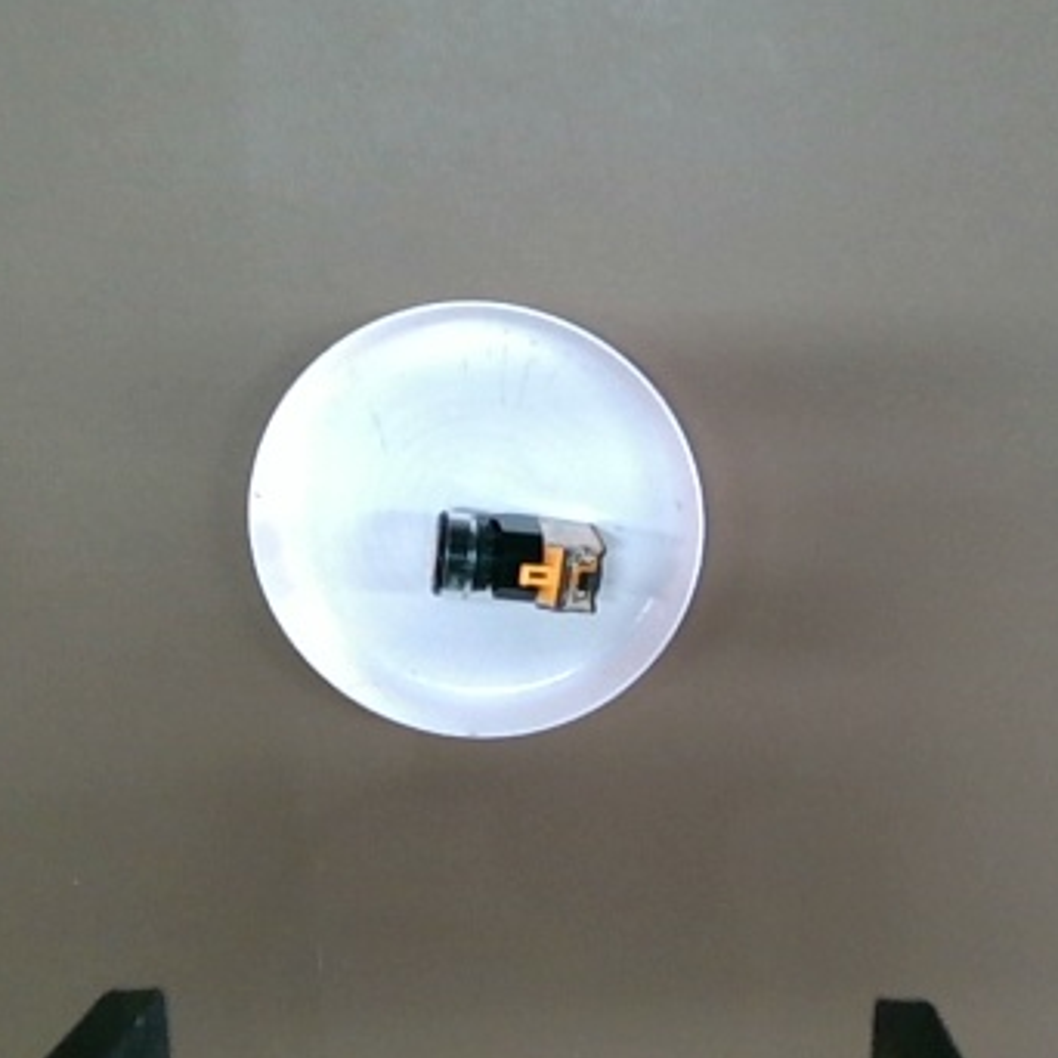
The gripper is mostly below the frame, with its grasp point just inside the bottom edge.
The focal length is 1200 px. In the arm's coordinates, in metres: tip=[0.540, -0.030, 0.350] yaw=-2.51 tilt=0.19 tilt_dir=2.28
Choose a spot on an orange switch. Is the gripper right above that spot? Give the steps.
Orange switch: pixel (521, 561)
Where the gripper would land: (561, 482)
Error right in the image ~ -0.016 m
Error up in the image ~ -0.024 m
Image right, in the arm's axes = (cos(yaw), sin(yaw)) = (cos(-2.51), sin(-2.51)) = (-0.807, -0.590)
Image up, in the arm's axes = (-sin(yaw), cos(yaw)) = (0.590, -0.807)
Move = error right * image right + error up * image up = -0.016 * (-0.807, -0.590) + (-0.024) * (0.590, -0.807) = (-0.001, 0.029) m
Goal = tip + move = (0.540, -0.030) + (-0.001, 0.029) = (0.539, -0.001) m
Distance to move = sqrt((-0.001)**2 + 0.029**2) = 0.029 m
Lined up (within 0.02 m)? 0.029 >= 0.02, so no
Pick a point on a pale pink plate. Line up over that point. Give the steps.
Pale pink plate: pixel (391, 437)
Where the gripper would land: (561, 482)
Error right in the image ~ -0.069 m
Error up in the image ~ 0.019 m
Image right, in the arm's axes = (cos(yaw), sin(yaw)) = (cos(-2.51), sin(-2.51)) = (-0.807, -0.590)
Image up, in the arm's axes = (-sin(yaw), cos(yaw)) = (0.590, -0.807)
Move = error right * image right + error up * image up = -0.069 * (-0.807, -0.590) + 0.019 * (0.590, -0.807) = (0.067, 0.025) m
Goal = tip + move = (0.540, -0.030) + (0.067, 0.025) = (0.607, -0.005) m
Distance to move = sqrt(0.067**2 + 0.025**2) = 0.072 m
Lined up before moving (within 0.02 m)? 0.072 >= 0.02, so no
